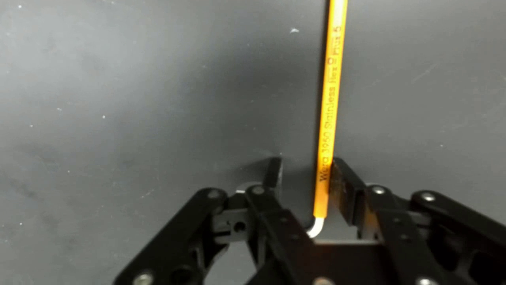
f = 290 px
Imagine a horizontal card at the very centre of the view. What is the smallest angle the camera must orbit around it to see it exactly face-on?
21°
